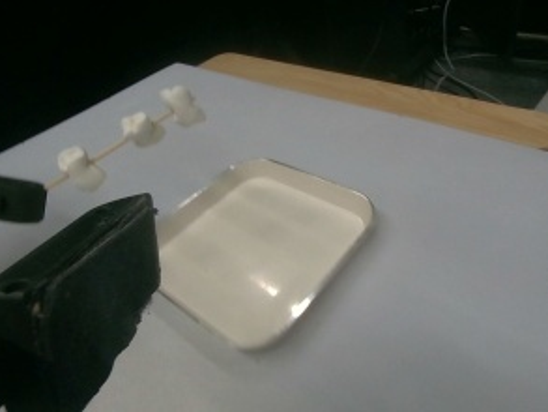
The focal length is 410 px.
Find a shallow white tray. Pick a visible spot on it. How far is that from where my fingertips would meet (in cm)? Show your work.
Where the fingertips would meet: at (345, 210), depth: about 11.2 cm
Shallow white tray: at (260, 236), depth: about 32.2 cm
Ahead = object depth - fingertip depth = 32.2 - 11.2 = 21.0 cm
Right of the fingertips: about -5.0 cm
Down from the fingertips: about 3.3 cm
Straight-line distance = sqrt(ahead^2 + right^2 + down^2) = sqrt(21.0^2 + (-5.0)^2 + 3.3^2) = 21.8 cm
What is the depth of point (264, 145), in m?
0.43
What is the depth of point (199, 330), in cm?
26.7
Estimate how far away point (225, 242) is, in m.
0.32
